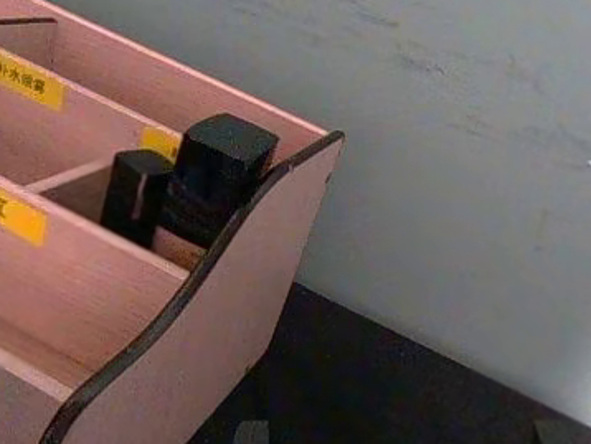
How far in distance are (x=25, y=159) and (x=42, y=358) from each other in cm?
10.6

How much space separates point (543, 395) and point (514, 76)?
0.700 feet

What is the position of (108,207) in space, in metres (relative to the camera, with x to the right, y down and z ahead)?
(-0.074, -0.006, 0.270)

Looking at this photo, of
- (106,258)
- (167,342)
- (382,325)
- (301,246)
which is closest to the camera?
(167,342)

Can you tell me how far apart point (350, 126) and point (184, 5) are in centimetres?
13.2

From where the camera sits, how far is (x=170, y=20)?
436 millimetres

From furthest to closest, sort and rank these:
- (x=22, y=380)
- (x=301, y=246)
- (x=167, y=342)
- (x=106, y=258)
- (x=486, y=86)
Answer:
(x=486, y=86)
(x=301, y=246)
(x=106, y=258)
(x=167, y=342)
(x=22, y=380)

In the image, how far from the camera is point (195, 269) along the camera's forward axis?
0.227m

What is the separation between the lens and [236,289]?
0.267 metres

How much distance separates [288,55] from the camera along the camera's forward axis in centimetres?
41.2

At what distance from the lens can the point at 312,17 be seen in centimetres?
39.8

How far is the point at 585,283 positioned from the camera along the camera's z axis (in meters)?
0.385

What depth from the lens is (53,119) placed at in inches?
12.16

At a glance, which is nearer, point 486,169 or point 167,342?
point 167,342

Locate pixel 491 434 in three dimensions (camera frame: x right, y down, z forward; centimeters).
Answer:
(11.4, 12.5, 36.6)

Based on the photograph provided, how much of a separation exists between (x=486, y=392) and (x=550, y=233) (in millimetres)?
108

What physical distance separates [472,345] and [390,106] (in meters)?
0.170

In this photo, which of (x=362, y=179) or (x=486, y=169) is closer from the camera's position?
(x=486, y=169)

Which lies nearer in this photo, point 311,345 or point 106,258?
point 106,258

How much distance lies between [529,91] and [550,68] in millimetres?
17

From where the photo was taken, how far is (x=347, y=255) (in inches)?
17.41

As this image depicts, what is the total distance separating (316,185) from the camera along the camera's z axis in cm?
30.9

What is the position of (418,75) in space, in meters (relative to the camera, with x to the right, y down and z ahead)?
(0.074, -0.088, 0.384)
